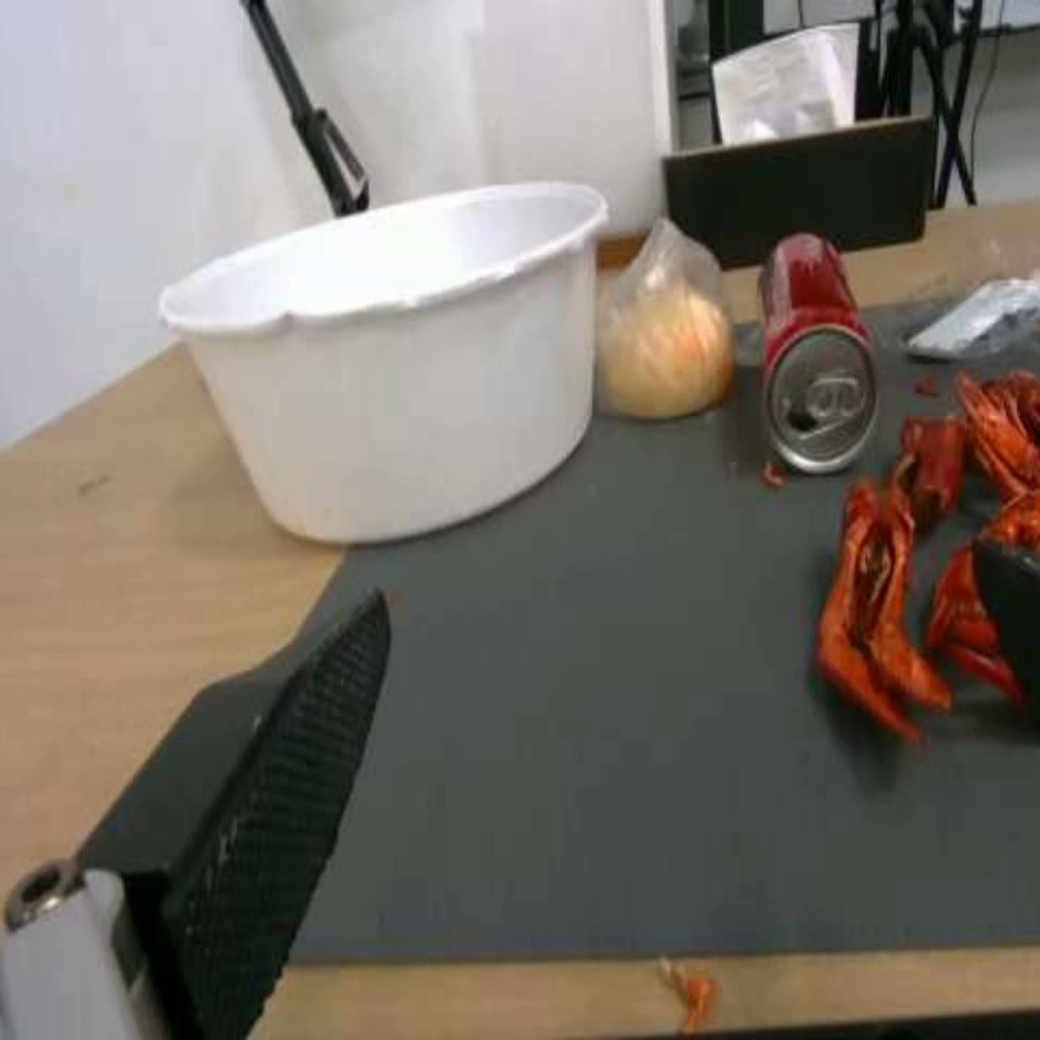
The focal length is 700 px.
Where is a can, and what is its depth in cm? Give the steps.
Pixel: (818, 363)
Edges: (764, 355), (872, 351)
Size in pixels = √((872 - 764)² + (355 - 351)²) = 108 px
Real size ≈ 4.7 cm
Depth = focal length · real size / size in pixels = 700 · 4.7 / 108 = 30.5 cm
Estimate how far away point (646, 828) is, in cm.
19.9
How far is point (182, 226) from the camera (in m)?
0.746
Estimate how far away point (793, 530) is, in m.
0.296
